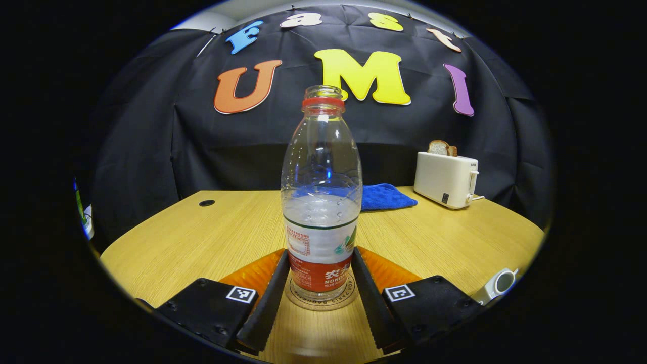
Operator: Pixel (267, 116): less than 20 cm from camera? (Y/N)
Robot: N
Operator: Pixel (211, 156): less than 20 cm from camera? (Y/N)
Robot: N
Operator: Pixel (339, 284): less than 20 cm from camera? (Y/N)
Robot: Y
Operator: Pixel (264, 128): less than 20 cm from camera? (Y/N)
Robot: N
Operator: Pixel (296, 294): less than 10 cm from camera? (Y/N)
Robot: N
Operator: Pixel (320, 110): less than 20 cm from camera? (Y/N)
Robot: Y
